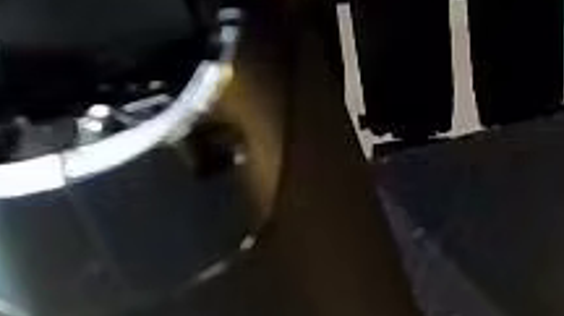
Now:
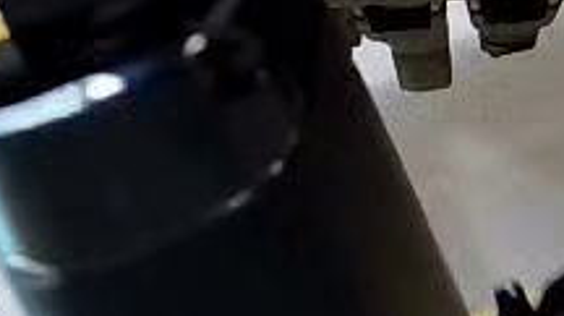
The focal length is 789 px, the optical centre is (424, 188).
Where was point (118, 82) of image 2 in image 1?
moved
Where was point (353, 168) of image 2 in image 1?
on the gripper
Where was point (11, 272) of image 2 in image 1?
on the gripper
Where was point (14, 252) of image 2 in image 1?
on the gripper
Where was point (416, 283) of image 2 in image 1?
on the gripper
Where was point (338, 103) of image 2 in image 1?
on the gripper
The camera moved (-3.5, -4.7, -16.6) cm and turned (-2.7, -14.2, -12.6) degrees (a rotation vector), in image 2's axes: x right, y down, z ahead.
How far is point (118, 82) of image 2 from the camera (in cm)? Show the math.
Same point in image 1: it moved, so can't triangulate
Estimated depth ≈ 5.6 cm
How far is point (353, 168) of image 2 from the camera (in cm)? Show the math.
Same point in image 1: it moves with the camera, so can't triangulate
Estimated depth ≈ 6.6 cm
